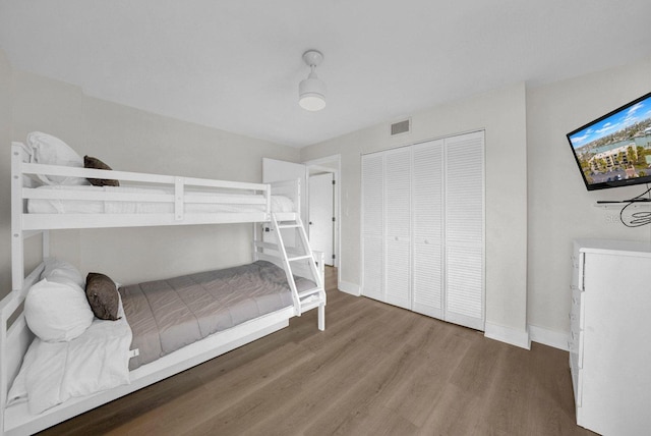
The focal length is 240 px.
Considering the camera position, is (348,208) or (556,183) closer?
(556,183)

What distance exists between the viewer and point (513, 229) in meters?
2.23

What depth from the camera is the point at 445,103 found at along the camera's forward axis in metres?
2.62

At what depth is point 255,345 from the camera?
7.23 ft

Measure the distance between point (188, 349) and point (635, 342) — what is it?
2658 mm

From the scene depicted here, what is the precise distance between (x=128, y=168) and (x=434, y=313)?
12.7ft

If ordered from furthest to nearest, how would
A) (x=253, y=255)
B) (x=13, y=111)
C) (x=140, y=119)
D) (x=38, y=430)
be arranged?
1. (x=253, y=255)
2. (x=140, y=119)
3. (x=13, y=111)
4. (x=38, y=430)

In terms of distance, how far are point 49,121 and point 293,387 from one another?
3.09m

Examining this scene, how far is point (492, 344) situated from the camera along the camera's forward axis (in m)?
2.21

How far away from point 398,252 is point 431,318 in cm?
85

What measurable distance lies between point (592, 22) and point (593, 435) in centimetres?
246

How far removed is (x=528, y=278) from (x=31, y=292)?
3.68 m

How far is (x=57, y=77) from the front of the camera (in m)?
2.10

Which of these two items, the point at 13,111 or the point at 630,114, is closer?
the point at 630,114

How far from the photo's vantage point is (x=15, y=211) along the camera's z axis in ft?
4.09

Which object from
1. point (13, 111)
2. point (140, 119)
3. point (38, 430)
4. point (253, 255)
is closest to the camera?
point (38, 430)

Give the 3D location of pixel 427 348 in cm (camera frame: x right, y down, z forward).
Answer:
(93, 119, 215)

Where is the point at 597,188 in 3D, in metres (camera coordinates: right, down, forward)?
(2.16, -0.23, 1.88)

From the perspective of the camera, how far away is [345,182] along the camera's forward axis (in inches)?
143

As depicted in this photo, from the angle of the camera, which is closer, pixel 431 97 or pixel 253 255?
pixel 431 97

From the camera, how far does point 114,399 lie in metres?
1.57

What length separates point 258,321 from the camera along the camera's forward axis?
1.98m

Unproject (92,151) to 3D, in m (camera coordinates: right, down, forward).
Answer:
(-2.43, -0.69, 2.46)
